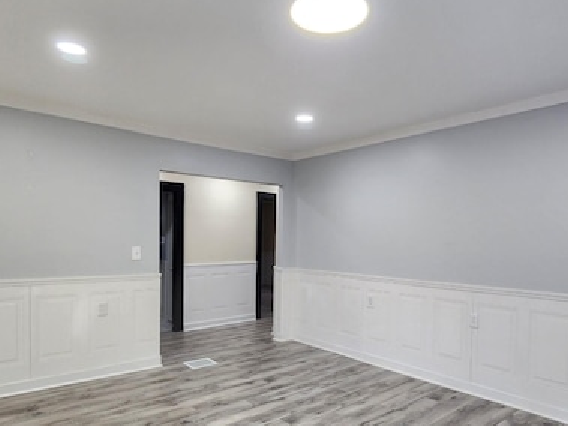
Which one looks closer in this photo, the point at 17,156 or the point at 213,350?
the point at 17,156

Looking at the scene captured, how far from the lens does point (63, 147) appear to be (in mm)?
3939

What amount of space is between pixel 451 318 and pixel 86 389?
348 cm

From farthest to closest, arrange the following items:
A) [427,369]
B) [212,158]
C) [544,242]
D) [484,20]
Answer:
[212,158]
[427,369]
[544,242]
[484,20]

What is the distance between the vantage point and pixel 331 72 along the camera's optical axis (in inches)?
117

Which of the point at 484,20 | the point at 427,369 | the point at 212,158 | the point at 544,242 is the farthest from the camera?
the point at 212,158

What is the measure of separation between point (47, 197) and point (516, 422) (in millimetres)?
4402

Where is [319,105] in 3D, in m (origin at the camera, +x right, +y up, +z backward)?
(0.31, 0.90, -3.68)

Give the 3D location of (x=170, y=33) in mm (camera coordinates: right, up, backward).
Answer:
(-643, 997, -2465)

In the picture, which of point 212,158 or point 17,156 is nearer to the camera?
point 17,156

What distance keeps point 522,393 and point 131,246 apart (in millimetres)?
3895

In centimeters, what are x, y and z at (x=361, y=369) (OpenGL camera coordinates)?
(84, -170, -430)

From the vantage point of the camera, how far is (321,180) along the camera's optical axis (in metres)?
5.34

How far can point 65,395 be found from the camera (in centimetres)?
349

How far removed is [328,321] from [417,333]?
1264mm

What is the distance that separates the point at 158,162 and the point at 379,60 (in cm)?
264

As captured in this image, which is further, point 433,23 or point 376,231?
point 376,231

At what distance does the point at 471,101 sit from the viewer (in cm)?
353

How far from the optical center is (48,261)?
379 centimetres

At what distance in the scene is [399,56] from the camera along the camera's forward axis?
106 inches

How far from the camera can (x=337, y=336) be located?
4.98m

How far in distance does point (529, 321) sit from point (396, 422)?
4.64ft

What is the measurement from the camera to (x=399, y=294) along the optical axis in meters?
4.35
